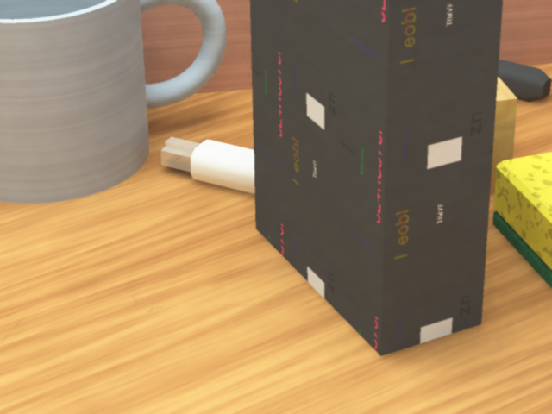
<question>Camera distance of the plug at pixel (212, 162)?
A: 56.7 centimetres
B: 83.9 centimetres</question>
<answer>A</answer>
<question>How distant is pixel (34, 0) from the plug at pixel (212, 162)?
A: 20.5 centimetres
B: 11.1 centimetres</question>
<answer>B</answer>
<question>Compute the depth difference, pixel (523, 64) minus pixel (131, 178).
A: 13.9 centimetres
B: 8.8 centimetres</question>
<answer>B</answer>
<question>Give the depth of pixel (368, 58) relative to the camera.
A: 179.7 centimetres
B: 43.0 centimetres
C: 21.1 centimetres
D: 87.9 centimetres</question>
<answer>B</answer>
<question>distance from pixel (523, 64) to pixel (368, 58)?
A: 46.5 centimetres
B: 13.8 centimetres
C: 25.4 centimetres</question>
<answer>C</answer>
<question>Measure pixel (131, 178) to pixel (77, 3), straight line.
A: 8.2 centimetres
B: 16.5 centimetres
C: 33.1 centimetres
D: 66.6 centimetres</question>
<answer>A</answer>
